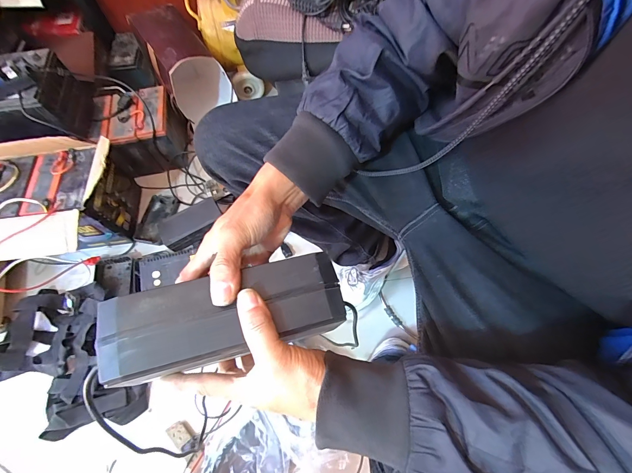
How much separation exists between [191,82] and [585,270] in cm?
124.1

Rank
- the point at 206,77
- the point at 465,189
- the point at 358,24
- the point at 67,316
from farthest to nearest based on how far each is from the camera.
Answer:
1. the point at 206,77
2. the point at 67,316
3. the point at 465,189
4. the point at 358,24

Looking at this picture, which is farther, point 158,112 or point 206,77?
point 206,77

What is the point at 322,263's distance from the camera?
30.4 cm

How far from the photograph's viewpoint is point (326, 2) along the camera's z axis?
64.6cm

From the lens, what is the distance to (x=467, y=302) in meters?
0.329

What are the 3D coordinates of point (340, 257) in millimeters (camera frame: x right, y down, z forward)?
(51, 44, 653)

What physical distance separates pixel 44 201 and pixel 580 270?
0.955 m

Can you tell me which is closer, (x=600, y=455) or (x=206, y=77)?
(x=600, y=455)

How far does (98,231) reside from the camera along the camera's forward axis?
0.797 m

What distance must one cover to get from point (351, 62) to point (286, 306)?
25.7cm

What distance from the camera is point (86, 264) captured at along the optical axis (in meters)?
0.827

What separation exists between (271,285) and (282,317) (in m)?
0.031

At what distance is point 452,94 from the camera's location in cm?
35.0

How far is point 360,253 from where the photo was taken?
24.99 inches

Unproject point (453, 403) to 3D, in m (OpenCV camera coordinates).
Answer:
(0.105, 0.127, 0.234)

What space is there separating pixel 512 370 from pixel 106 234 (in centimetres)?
91.1

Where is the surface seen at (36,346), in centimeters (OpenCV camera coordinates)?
(-68.5, 27.0, 75.2)

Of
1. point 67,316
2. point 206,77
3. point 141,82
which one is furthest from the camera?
point 206,77

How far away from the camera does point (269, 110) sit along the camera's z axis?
0.433 metres

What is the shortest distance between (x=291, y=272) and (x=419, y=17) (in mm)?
255

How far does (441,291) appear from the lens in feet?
1.141

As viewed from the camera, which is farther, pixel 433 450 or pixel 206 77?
pixel 206 77
